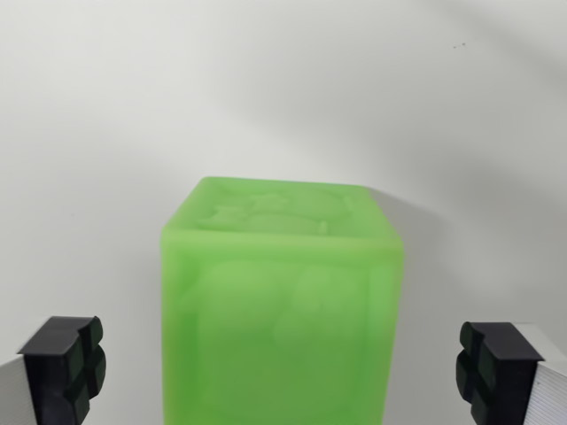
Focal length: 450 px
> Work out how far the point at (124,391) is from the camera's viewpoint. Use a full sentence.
Measured from the camera, the point at (124,391) is 6.5 inches away.
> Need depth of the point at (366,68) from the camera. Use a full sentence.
The point at (366,68) lies at roughly 5.3 inches from the camera.
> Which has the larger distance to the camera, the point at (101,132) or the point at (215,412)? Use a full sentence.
Checking the point at (101,132) against the point at (215,412), the farther from the camera turns out to be the point at (101,132).
